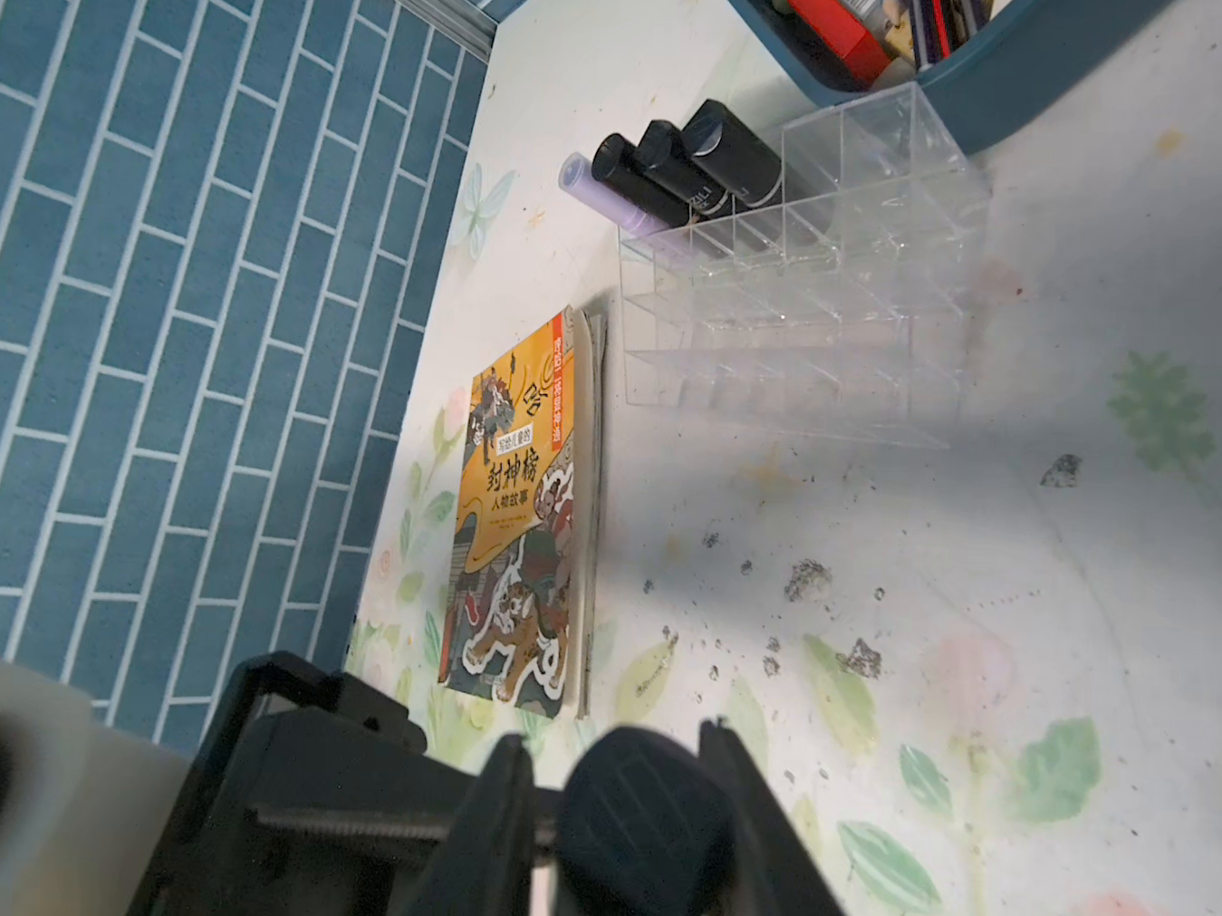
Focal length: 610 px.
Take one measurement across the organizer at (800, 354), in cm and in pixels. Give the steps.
Real size ≈ 13.2 cm
Edge pixels: (660, 233), (972, 273)
Size in the image = √((972 - 660)² + (273 - 233)²) = 315 px
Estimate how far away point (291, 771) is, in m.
0.12
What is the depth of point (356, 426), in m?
0.69
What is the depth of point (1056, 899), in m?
0.18
